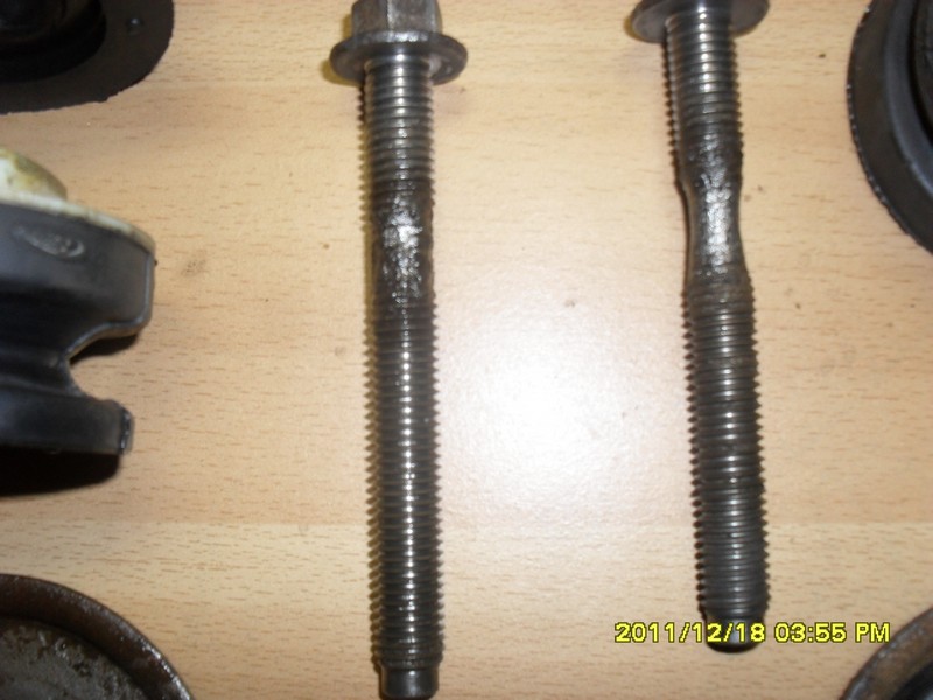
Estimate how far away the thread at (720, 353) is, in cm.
16.3
